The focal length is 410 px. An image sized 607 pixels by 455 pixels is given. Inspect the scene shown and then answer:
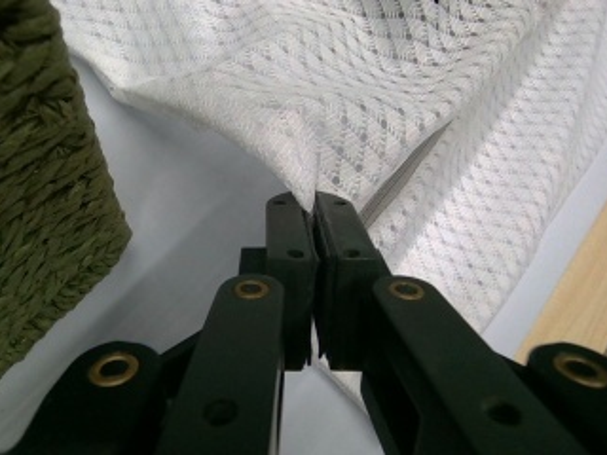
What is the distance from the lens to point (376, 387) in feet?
0.254

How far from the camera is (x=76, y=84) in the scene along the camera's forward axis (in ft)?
0.202

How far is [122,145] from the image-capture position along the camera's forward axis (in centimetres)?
14.7

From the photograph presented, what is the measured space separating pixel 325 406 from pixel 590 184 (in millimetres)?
164

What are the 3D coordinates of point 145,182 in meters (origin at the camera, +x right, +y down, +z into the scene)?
(-0.057, -0.016, 0.145)

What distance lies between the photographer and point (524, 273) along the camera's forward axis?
17.7cm

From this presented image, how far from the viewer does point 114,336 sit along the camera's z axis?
5.06 inches

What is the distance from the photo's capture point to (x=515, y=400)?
5.2 cm

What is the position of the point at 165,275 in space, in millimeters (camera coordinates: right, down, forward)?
(-47, 17, 138)

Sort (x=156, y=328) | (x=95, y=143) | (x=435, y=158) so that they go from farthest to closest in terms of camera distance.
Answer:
(x=435, y=158), (x=156, y=328), (x=95, y=143)

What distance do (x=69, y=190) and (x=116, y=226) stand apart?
1.37 inches

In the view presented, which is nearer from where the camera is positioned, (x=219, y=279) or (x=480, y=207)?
(x=219, y=279)

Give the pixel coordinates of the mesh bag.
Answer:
(370, 105)

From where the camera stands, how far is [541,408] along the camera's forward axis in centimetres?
5.1

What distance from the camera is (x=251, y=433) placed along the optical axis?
0.047m

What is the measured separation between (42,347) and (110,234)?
0.144 feet

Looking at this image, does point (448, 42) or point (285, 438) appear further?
point (448, 42)
